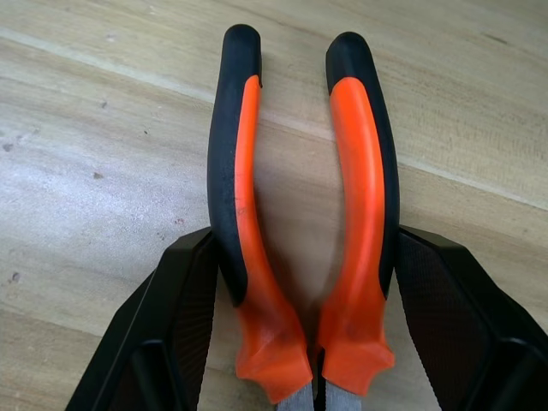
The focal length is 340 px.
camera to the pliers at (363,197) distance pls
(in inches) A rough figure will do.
4 in.
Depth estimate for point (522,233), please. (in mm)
120 mm.
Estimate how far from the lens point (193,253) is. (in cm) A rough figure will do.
8 cm.
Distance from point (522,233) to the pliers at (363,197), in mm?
72 mm.
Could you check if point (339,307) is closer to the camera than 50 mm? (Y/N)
N.
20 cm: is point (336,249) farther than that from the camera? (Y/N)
N.
